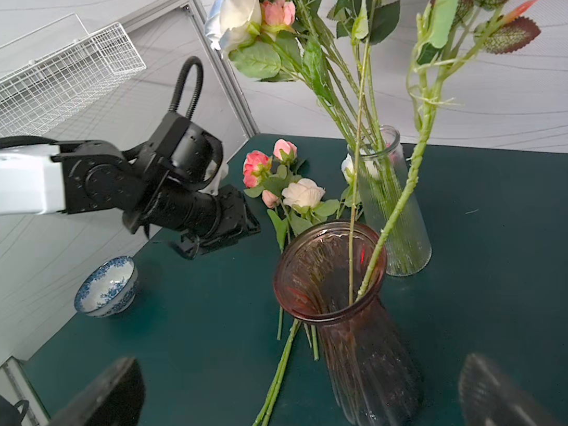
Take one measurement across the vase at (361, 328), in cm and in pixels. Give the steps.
Physical size ≈ 22.3 cm
Opposite edges: (305, 232), (412, 416)
Size in pixels = √((412 - 305)² + (416 - 232)²) = 213 px
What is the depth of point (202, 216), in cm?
44.4
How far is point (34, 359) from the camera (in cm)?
65.0
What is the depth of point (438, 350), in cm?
42.8
